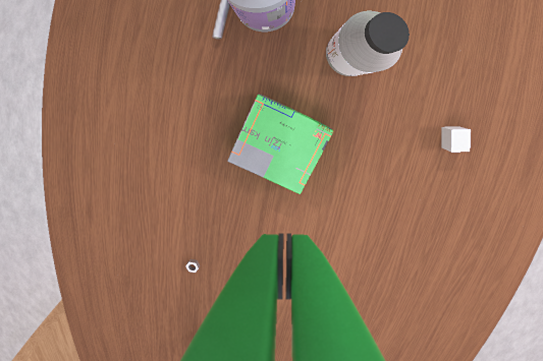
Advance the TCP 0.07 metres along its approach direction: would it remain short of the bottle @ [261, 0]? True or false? true
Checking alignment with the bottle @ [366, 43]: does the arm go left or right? right
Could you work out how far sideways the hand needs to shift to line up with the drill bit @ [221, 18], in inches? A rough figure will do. 3 to the left
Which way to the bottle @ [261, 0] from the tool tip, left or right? left
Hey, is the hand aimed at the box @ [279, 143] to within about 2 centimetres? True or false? true
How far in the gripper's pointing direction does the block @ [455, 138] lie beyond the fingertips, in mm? 238
